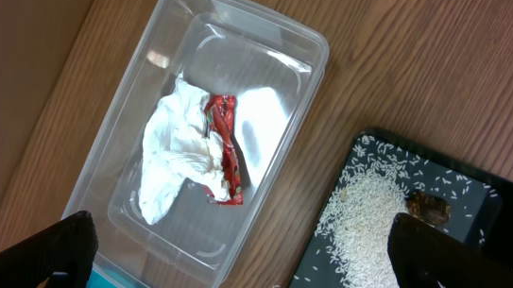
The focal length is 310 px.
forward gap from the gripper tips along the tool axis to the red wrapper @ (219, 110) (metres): 0.285
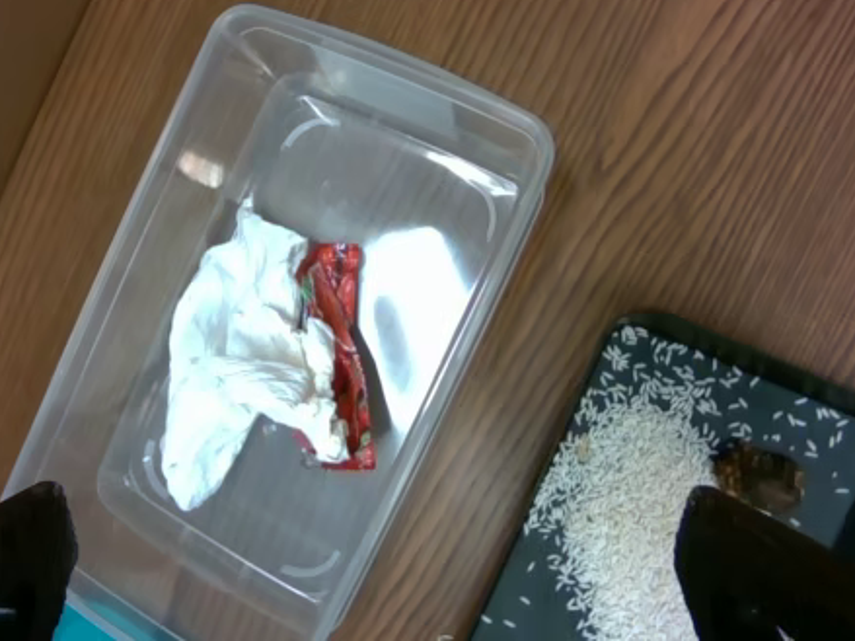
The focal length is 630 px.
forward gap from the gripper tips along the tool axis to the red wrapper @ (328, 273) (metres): 0.285
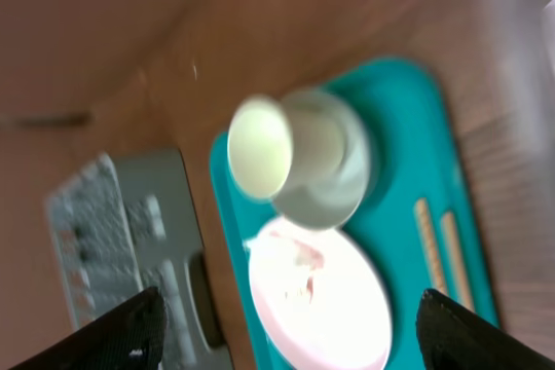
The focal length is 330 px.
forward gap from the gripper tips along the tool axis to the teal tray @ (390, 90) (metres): 0.208
